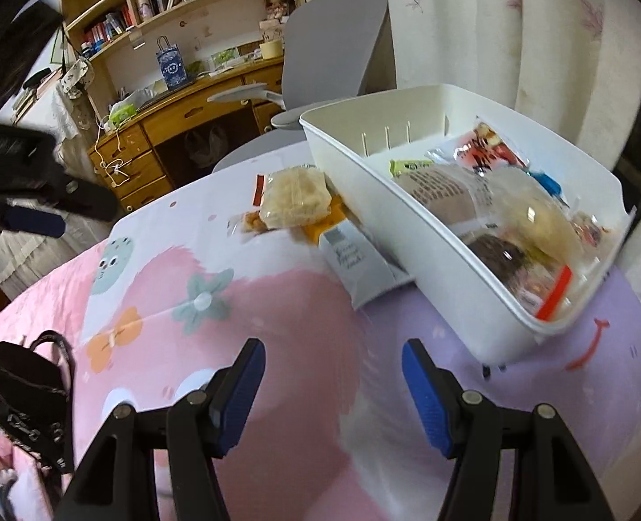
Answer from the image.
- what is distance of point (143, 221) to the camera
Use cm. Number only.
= 38.1
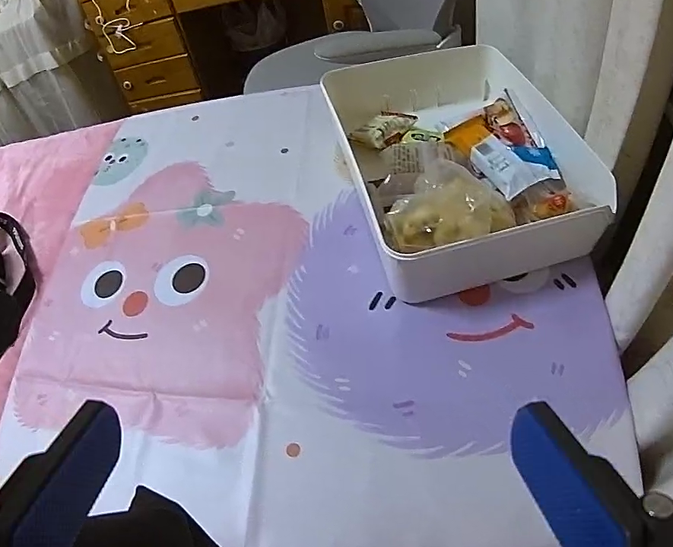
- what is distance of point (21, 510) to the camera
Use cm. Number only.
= 6.3
